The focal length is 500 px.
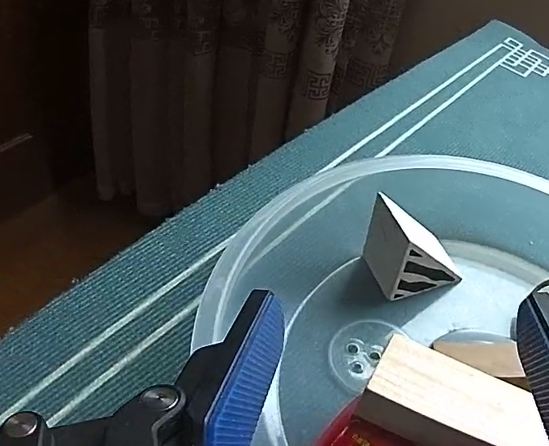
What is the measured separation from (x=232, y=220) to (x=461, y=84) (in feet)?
0.754

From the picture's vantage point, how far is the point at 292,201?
0.672ft

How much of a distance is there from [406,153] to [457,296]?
107 mm

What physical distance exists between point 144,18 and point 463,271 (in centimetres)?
77.7

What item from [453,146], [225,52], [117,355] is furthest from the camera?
[225,52]

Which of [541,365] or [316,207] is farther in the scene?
[316,207]

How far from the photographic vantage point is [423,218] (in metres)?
0.242

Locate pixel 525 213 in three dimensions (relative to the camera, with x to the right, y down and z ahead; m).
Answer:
(0.128, -0.003, 0.232)

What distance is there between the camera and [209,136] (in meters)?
0.957

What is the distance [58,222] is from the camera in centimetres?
117.8

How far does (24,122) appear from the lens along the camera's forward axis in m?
1.043

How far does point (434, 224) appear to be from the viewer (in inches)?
9.54

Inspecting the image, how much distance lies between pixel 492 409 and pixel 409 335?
6.6 centimetres

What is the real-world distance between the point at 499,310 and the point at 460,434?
0.327 ft

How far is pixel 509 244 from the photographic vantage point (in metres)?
0.238

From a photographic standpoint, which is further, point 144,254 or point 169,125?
point 169,125

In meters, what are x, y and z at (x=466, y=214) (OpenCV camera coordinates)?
(0.097, -0.003, 0.241)

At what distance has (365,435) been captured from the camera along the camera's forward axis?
0.142m

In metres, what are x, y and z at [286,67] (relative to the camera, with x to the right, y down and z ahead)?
(0.014, -0.257, 0.807)

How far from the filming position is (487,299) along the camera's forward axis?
0.716 feet

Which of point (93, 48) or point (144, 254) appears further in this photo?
point (93, 48)

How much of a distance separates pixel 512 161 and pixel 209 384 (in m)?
0.276

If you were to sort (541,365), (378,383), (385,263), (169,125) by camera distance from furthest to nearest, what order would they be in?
(169,125)
(385,263)
(378,383)
(541,365)
